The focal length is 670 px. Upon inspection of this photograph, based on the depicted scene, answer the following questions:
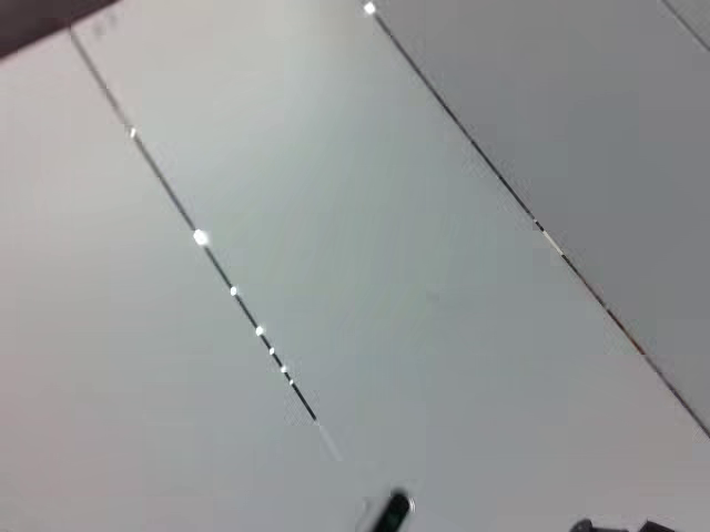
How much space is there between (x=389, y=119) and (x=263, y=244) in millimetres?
261

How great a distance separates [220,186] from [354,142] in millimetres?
199

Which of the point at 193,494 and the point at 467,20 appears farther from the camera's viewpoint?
the point at 467,20

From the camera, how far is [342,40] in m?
1.008

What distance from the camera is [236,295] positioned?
886 mm

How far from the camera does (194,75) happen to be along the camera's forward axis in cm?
97.6

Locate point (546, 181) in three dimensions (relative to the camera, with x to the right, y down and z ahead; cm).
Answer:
(25.6, -12.1, 94.0)

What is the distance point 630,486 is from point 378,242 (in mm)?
441

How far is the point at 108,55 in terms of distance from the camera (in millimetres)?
977

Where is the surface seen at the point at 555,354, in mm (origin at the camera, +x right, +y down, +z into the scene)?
(252, 113, 882)

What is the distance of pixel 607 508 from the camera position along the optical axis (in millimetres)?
830

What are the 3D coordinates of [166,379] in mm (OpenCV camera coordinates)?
(-245, 140, 846)

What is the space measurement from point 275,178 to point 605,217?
45.6 centimetres

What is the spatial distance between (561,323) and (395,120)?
368mm

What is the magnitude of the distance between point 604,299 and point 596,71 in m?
0.341

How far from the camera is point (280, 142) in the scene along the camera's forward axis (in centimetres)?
95.3

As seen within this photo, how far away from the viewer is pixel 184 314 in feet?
2.858

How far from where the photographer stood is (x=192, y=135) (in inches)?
37.27

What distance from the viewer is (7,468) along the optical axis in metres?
0.808

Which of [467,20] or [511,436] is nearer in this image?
[511,436]
